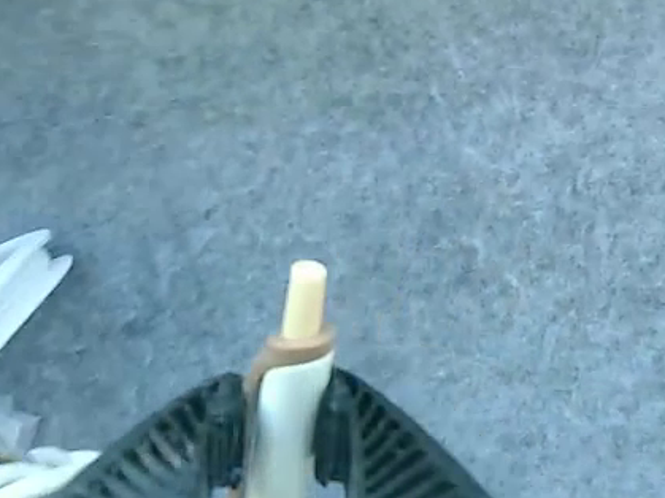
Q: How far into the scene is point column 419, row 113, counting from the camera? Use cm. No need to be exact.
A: Estimated at 29 cm.
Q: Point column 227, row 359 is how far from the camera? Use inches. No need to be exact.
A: Estimated at 12 in.
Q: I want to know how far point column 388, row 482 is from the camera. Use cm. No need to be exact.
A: The depth is 10 cm.
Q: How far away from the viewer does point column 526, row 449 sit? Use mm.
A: I'd estimate 279 mm.
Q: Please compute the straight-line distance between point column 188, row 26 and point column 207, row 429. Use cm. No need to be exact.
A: I'd say 24 cm.
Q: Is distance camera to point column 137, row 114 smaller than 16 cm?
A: No.
